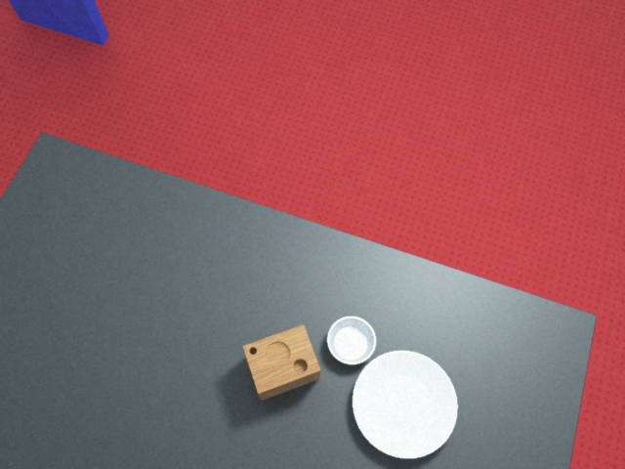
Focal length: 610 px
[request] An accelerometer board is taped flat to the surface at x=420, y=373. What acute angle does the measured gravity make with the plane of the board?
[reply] around 62°
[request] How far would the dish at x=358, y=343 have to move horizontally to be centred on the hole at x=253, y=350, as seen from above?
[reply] around 16 centimetres
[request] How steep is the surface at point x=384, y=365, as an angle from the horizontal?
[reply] around 33°
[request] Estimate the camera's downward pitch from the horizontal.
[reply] around 67°
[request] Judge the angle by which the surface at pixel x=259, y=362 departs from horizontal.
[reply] around 0°
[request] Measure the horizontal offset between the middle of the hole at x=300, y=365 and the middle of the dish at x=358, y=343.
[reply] around 10 centimetres
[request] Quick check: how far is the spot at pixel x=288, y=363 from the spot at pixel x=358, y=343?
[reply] around 15 centimetres
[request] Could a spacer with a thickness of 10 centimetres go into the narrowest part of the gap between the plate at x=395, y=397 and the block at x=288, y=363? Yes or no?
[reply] no
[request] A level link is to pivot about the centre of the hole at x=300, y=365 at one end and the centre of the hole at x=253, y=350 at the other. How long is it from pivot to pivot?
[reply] around 8 centimetres
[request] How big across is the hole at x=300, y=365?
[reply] around 2 centimetres
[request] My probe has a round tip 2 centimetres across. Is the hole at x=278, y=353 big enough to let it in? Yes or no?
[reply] yes
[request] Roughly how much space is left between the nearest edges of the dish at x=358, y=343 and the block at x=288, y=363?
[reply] around 3 centimetres
